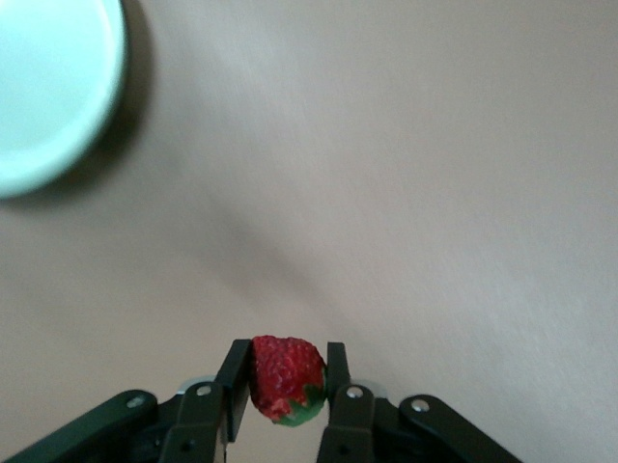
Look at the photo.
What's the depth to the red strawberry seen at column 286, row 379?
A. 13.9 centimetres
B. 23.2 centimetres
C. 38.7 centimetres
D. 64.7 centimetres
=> A.
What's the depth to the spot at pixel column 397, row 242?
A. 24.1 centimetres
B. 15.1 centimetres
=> A.
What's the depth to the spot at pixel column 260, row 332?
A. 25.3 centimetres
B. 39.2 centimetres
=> A.
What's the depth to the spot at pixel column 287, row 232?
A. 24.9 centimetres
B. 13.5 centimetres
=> A.
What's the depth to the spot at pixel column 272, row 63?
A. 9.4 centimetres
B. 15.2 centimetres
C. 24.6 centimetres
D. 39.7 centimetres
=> C.
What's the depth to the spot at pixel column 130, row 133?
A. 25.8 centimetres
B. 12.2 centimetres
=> A.
